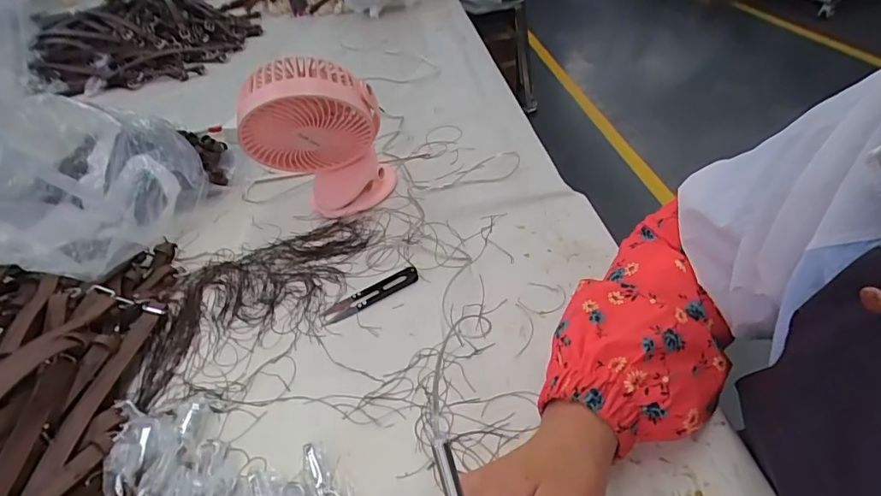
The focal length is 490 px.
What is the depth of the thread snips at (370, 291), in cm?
48.6
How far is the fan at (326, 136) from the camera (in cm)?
54.2
